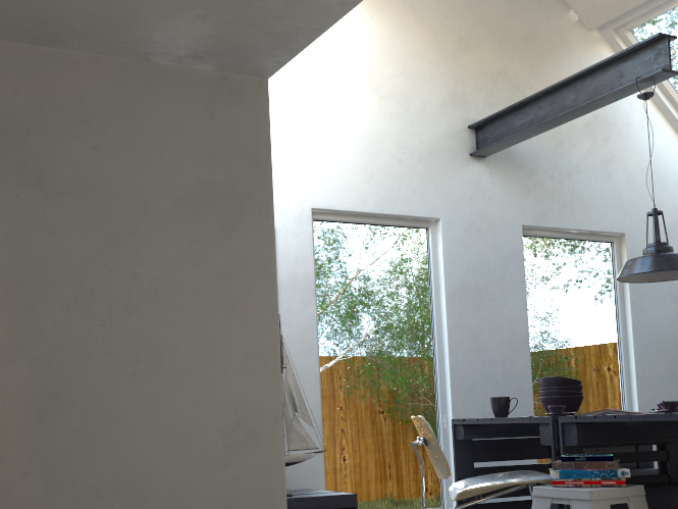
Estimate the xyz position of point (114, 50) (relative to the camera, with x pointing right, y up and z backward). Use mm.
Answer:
(-784, 717, -3171)

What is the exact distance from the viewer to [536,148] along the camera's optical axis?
263 inches

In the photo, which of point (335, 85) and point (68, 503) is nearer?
point (68, 503)

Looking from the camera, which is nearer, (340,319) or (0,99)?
(0,99)

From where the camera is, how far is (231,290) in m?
3.29

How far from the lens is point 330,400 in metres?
5.57

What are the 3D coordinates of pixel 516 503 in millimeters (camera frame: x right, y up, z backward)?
(993, -1415, -5094)

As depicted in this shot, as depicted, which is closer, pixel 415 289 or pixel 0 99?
pixel 0 99

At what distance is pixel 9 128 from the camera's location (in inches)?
117

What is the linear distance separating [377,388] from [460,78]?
2.24 m

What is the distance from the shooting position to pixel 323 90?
19.2 ft

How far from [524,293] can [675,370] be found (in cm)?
151

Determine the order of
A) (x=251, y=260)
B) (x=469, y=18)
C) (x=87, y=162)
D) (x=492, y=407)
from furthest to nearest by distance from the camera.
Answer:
1. (x=469, y=18)
2. (x=492, y=407)
3. (x=251, y=260)
4. (x=87, y=162)

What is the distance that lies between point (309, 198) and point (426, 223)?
926 millimetres

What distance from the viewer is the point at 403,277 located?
601cm

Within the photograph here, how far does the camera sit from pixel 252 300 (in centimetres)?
332

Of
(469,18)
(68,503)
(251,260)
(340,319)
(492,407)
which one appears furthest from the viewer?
(469,18)

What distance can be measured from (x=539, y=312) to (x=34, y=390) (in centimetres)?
441

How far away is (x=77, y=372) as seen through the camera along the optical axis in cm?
294

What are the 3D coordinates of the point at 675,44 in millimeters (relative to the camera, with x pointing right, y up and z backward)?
(2443, 1505, -7060)

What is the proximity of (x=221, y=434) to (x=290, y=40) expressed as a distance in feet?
4.63

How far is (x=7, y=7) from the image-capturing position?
9.19 feet

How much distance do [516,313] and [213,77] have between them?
11.6 feet
